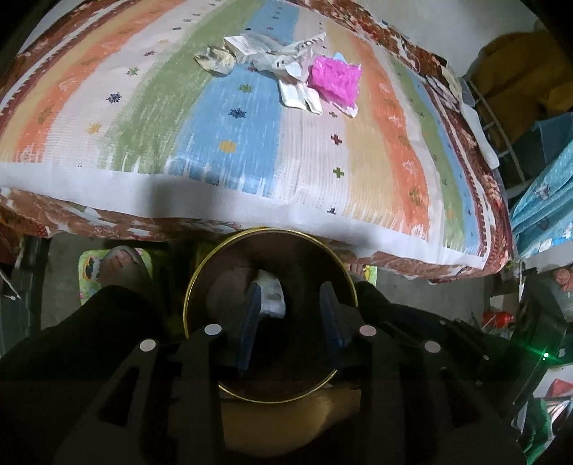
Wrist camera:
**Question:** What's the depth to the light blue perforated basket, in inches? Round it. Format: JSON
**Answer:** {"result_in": null}

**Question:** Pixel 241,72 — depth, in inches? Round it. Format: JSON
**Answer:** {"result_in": 11}

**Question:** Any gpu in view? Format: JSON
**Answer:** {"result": false}

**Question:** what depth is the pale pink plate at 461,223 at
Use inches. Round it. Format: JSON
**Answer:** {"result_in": null}

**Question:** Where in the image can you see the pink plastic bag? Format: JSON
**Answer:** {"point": [335, 79]}

